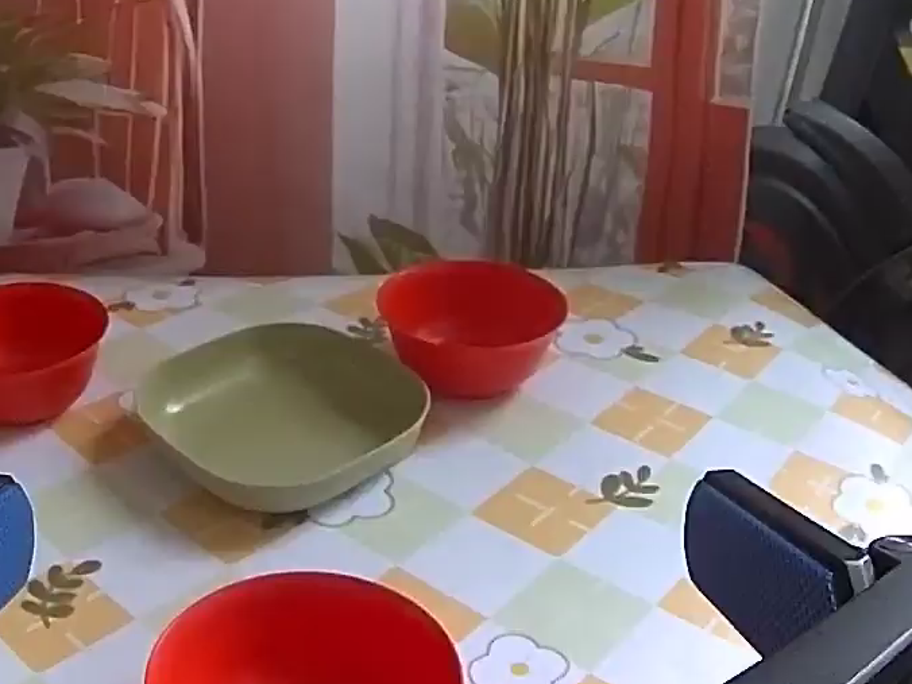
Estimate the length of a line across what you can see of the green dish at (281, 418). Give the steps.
Real size ~ 14.2 cm
Opposite edges: (177, 459), (400, 364)
Size in the image = sqrt((400 - 177)**2 + (459 - 364)**2) = 242 px
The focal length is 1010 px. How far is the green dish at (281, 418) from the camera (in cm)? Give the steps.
Depth = focal length * real size / size in the image = 1010 * 14.2 / 242 = 59.3 cm
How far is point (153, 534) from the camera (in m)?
0.50
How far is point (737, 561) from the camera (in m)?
0.12
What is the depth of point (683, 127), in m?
0.90
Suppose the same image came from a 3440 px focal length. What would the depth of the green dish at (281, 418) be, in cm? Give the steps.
Depth = focal length * real size / size in the image = 3440 * 14.2 / 242 = 201.9 cm
